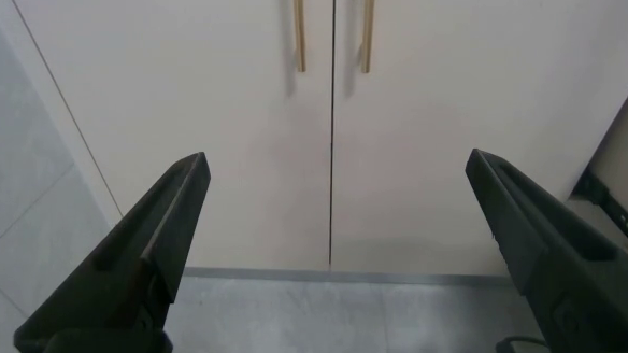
**How far away does the closed cabinet doors at (331, 119) sit from the point where this was shot?
a. 52cm b. 91cm**
a. 52cm

**How far away does the surface at (461, 307) sit from the point where this was shot?
a. 47cm b. 80cm c. 17cm d. 28cm**
b. 80cm

**How far away does the surface at (258, 199) sit from the point where this was shot?
a. 62cm b. 128cm c. 89cm d. 185cm**
a. 62cm

**How far away does the surface at (250, 104) sit from the point where this was shot?
a. 32cm b. 50cm**
b. 50cm

**How far away does the surface at (59, 68) sit from the point where this was shot?
a. 48cm b. 122cm c. 194cm d. 77cm**
a. 48cm

